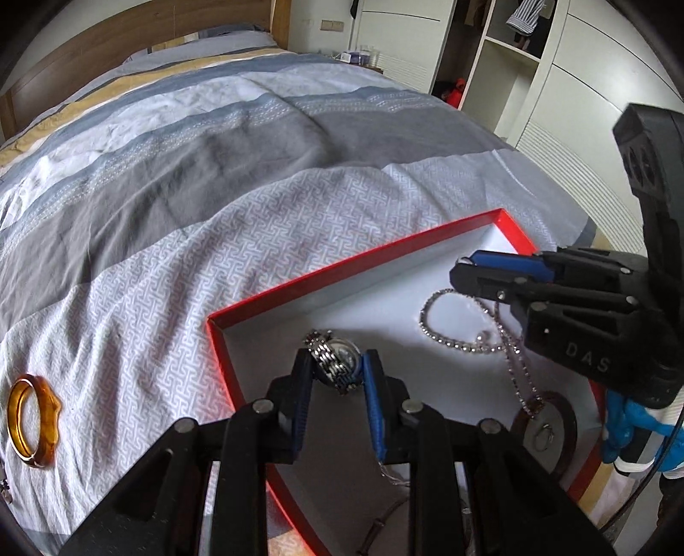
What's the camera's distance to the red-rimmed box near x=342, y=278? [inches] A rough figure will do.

5 inches

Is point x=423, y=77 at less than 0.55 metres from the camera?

no

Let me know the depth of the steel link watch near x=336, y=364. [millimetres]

122 millimetres

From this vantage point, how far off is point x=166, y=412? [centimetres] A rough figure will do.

11 centimetres

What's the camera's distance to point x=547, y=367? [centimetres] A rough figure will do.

14 centimetres

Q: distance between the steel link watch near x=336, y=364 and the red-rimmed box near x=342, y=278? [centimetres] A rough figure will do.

4 centimetres

